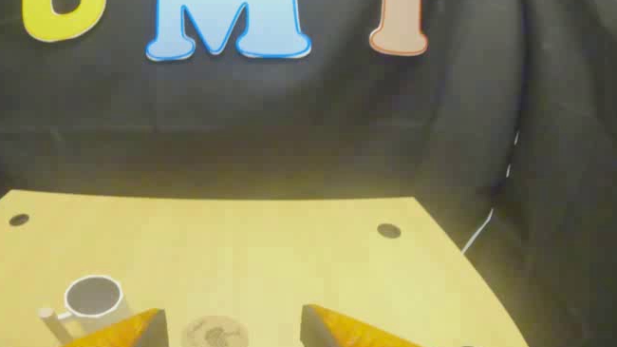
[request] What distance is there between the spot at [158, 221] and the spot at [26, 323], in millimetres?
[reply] 375 mm
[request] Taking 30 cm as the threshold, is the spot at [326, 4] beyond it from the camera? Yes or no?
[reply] yes
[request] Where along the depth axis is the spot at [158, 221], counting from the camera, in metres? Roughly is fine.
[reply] 0.59 m
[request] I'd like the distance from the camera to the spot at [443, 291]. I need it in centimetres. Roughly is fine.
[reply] 48 cm
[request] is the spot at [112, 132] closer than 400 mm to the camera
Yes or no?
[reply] no
